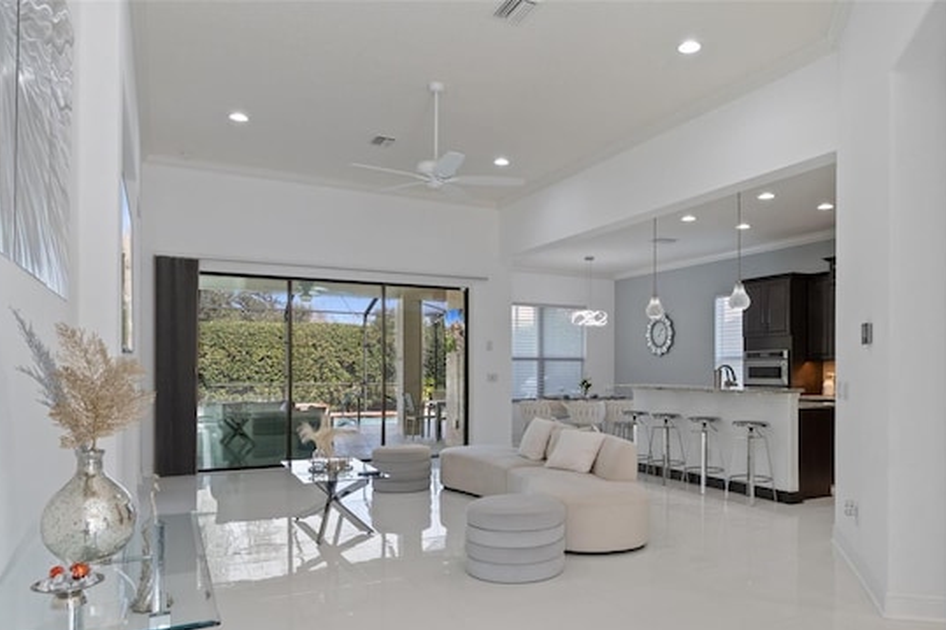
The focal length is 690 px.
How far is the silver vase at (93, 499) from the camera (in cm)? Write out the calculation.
Endpoints: (87, 448), (87, 563)
Physical span ~ 28.2 cm
Apparent span = 563 - 448 = 115 px
Distance from the camera = focal length * physical span / apparent span = 690 * 28.2 / 115 = 169.2 cm
